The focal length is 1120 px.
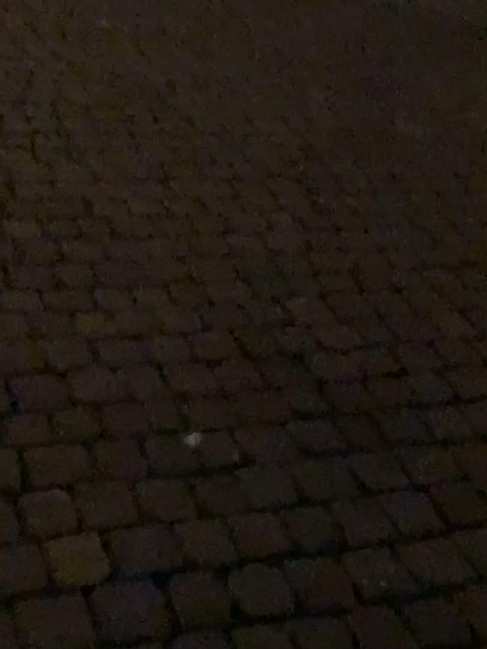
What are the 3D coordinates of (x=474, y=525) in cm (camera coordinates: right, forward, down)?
(40, 204, 35)

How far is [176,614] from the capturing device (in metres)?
1.73

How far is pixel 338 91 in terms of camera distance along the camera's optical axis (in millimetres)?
4022

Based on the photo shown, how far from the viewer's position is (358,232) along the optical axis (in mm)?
2966

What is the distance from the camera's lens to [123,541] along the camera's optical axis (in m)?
1.85

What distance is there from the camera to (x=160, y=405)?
2.17 meters

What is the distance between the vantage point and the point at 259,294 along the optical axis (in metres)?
2.60

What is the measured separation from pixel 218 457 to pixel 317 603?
373 millimetres

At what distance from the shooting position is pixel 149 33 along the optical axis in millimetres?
4201

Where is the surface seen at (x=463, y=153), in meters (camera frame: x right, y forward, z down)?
(0.72, 3.66, -0.56)

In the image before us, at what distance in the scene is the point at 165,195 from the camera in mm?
2976

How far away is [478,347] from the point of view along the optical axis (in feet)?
8.44

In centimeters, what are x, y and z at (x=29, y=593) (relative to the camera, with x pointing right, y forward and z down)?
(-32, 171, 40)
